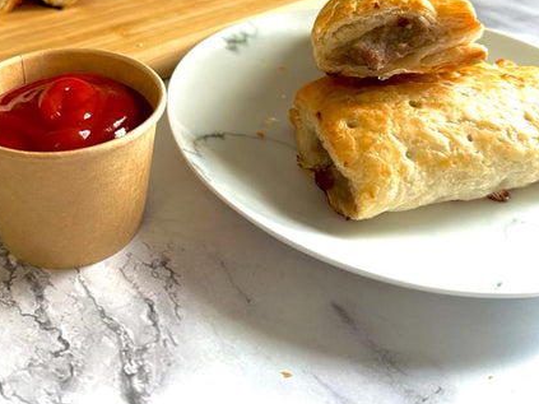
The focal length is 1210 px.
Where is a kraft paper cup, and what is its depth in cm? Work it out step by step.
Location: (64, 180)
Opposite edges: (56, 50), (71, 266)
Apparent size = √((71 − 56)² + (266 − 50)²) = 217 px
Real size ≈ 7.3 cm
Distance = focal length × real size / apparent size = 1210 × 7.3 / 217 = 40.7 cm
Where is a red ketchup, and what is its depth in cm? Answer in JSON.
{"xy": [61, 114], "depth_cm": 40.0}
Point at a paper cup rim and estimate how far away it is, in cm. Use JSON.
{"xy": [74, 152], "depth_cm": 38.5}
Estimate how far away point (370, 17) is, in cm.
44.6
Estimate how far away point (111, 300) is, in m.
0.405
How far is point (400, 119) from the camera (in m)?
0.432
